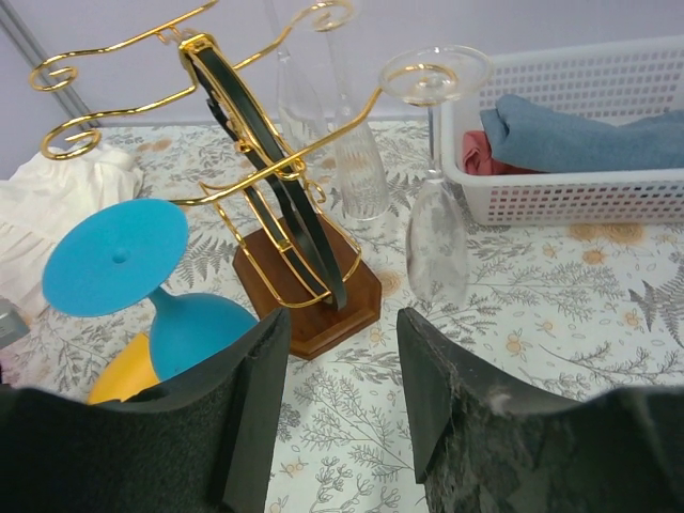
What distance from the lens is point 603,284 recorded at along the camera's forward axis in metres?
0.436

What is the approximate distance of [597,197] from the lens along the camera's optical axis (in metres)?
0.422

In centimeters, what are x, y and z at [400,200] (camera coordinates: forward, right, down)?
(57.4, 7.4, -8.3)

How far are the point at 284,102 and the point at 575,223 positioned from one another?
37.3 centimetres

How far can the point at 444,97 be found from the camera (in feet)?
0.830

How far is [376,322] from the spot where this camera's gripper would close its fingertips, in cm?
31.5

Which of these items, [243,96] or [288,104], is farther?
[288,104]

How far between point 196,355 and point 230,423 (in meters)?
0.202

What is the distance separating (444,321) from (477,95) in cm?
34.1

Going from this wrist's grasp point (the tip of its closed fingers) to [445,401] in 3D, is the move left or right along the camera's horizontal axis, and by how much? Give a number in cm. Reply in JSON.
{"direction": "right", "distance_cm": 1.9}

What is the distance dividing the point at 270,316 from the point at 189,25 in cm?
73.5

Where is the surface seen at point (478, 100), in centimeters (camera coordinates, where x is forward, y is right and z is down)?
(59.2, 18.8, -22.8)

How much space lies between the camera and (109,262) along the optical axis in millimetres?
210

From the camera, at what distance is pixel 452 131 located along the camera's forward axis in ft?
1.567

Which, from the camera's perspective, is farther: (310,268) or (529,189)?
(310,268)

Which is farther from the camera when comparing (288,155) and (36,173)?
(36,173)

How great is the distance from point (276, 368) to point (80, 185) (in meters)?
0.705

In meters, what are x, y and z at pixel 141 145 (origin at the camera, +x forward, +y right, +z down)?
(0.810, -0.398, -0.225)

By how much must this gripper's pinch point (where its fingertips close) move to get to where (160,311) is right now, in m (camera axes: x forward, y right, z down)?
(0.111, -0.115, 0.013)

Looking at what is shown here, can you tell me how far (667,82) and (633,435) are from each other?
0.692 metres

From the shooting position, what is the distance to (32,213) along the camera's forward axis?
0.637 m

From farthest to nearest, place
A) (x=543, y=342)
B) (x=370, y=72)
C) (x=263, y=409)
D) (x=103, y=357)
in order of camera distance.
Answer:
(x=370, y=72) → (x=103, y=357) → (x=543, y=342) → (x=263, y=409)

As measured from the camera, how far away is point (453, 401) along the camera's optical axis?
0.073 m

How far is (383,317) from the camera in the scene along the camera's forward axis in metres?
0.460

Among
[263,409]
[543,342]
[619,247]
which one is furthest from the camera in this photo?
[619,247]

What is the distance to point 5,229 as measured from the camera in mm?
628

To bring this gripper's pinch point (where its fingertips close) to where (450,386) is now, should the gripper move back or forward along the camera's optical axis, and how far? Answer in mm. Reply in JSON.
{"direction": "back", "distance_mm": 71}
